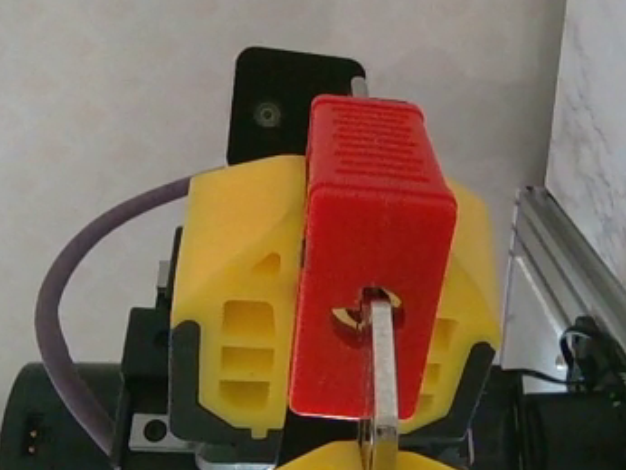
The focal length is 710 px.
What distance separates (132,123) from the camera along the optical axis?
0.676 m

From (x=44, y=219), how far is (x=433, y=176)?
67.8 centimetres

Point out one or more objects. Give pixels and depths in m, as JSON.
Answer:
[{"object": "silver key", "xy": [380, 405], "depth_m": 0.083}]

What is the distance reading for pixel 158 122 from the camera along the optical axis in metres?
0.675

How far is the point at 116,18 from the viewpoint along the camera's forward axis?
2.074 ft

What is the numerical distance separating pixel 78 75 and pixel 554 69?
439 mm

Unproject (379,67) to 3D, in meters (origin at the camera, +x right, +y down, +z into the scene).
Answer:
(0.062, -0.155, 0.654)

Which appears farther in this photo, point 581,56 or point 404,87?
point 404,87

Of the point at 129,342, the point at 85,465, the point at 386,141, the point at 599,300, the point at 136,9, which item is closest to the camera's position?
the point at 386,141

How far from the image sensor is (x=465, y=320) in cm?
14.2

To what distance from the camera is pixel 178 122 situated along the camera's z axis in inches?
26.58

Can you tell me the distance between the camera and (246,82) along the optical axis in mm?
216

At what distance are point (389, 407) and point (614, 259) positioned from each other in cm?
43.8

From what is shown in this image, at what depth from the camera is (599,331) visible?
0.498 meters

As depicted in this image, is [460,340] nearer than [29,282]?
Yes

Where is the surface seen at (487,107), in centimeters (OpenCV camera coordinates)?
(16.8, -12.3, 67.0)

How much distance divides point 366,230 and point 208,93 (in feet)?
1.929

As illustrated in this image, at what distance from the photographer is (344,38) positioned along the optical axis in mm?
640
